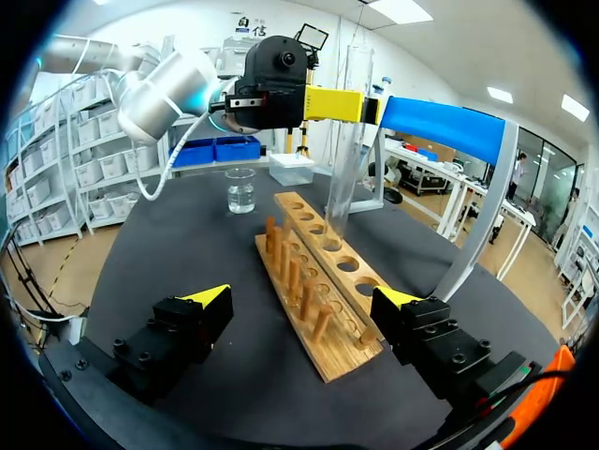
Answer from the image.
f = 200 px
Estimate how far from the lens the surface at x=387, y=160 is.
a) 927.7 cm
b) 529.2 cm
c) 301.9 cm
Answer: c
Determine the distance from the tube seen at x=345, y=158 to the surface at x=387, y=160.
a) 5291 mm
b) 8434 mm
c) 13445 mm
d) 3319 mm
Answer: d
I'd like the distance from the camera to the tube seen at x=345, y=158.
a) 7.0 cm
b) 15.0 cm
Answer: b
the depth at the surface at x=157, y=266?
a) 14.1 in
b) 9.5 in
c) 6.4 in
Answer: b
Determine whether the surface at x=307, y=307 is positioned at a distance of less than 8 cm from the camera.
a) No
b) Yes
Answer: a
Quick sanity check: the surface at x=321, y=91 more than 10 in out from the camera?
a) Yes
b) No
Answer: b
